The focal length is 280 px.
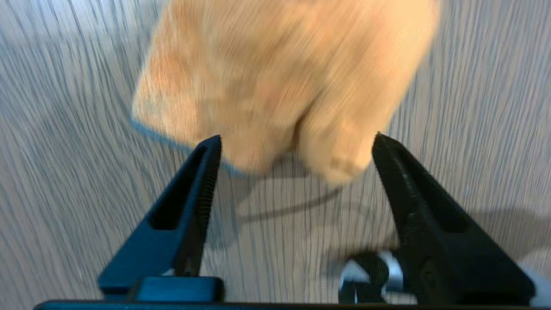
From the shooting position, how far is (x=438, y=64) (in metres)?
0.20

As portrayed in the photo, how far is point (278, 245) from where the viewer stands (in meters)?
0.24

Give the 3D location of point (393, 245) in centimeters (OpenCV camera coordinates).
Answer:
(11.0, 8.4, 25.2)

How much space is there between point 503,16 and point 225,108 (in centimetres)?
20.9

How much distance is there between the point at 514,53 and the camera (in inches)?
8.05

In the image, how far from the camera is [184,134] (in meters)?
0.17

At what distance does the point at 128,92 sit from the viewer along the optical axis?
0.626ft

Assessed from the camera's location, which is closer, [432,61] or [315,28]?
[315,28]

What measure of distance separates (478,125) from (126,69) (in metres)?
0.27

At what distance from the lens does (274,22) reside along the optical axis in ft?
0.49

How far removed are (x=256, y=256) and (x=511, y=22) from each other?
0.27 meters

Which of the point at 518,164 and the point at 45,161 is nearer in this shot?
the point at 45,161

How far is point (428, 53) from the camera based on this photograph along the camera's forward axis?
20.0 cm

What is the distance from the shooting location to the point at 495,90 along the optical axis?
213 mm

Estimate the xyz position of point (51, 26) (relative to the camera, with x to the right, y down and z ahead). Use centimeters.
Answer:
(-14.1, -8.1, 17.4)

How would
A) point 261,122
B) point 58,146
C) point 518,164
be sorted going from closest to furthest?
point 261,122, point 58,146, point 518,164

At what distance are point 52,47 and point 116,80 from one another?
4.2 cm

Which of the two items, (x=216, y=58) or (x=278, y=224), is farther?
(x=278, y=224)

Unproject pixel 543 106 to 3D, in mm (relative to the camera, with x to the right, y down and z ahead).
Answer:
(220, -39, 221)

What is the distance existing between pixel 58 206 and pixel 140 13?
0.525ft

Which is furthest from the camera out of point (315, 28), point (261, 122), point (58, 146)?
point (58, 146)

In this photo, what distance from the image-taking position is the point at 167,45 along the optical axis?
161mm

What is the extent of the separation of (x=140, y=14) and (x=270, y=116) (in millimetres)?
107
